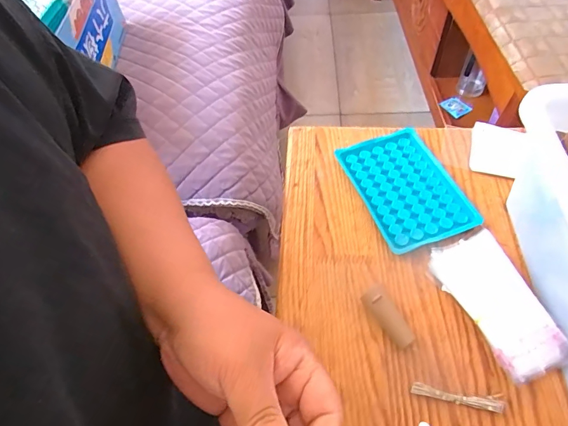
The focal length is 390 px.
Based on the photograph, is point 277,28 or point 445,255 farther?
point 277,28

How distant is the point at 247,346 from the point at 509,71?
568mm

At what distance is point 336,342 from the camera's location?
31.3 centimetres

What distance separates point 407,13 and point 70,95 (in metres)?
1.153

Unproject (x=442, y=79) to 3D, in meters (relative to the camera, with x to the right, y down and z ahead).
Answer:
(0.426, -0.359, 1.008)

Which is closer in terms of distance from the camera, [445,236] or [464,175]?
[445,236]

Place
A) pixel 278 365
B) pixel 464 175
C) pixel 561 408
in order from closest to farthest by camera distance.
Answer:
pixel 278 365
pixel 561 408
pixel 464 175

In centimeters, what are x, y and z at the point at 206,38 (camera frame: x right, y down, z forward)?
(-14.3, -32.5, 70.9)

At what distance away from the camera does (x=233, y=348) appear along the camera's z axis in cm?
20.6

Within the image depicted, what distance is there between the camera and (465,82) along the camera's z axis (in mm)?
975

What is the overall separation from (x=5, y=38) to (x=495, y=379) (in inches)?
15.35

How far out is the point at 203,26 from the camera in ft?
2.379

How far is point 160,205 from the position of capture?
290mm

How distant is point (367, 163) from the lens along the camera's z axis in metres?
0.400

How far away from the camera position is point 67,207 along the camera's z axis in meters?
0.213

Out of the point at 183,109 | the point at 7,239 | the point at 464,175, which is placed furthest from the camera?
the point at 183,109

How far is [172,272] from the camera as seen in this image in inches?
9.69

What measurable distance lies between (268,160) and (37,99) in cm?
46.8

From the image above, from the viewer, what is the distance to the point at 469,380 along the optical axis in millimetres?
289

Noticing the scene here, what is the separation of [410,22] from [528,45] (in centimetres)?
67.5

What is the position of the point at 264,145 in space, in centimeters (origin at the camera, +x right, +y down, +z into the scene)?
(-3.3, -12.1, 68.5)

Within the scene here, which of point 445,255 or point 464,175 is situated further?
point 464,175

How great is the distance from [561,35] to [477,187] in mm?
380
